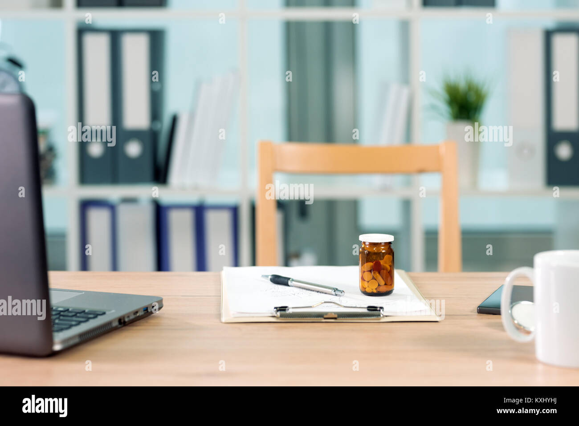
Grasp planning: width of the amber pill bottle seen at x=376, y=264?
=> 3.9 cm.
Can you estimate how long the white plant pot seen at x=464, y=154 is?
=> 15.2 cm.
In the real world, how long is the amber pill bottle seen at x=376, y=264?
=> 6.9 cm.
